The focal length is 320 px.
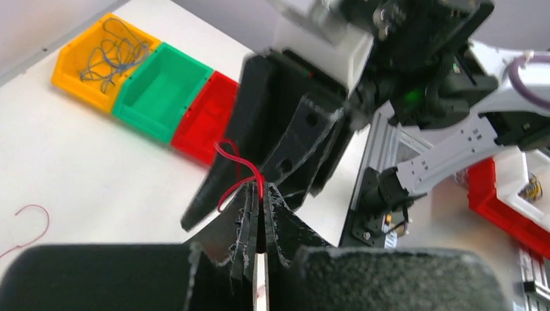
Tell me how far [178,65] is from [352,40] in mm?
571

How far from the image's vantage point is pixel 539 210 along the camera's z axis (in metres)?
0.785

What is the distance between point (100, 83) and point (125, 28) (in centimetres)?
12.3

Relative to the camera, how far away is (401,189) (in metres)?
0.635

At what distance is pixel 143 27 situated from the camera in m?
0.737

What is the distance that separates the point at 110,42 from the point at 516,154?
0.997m

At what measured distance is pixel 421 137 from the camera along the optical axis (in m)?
0.946

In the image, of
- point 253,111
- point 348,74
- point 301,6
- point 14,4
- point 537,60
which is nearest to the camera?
point 301,6

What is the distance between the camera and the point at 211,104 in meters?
0.695

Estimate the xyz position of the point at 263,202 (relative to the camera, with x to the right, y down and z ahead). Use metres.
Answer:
(-0.004, 0.017, 0.114)

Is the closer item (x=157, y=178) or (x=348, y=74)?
(x=348, y=74)

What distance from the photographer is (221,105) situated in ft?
2.286

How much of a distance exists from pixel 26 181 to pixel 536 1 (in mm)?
973

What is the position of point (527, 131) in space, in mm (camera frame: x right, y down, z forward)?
(343, -33, 438)

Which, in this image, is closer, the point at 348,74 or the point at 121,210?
the point at 348,74

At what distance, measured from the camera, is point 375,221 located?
2.355 ft

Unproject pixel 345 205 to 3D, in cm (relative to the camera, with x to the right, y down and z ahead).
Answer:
(15.7, 11.2, 71.8)

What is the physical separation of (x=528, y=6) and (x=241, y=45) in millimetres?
623

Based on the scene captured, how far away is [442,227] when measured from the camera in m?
0.808

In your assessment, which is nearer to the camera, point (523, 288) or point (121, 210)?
point (121, 210)

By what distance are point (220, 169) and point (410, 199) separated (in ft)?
1.772

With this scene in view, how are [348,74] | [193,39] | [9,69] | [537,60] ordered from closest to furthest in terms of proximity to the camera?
[348,74] < [537,60] < [9,69] < [193,39]

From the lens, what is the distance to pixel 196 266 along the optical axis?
0.033m
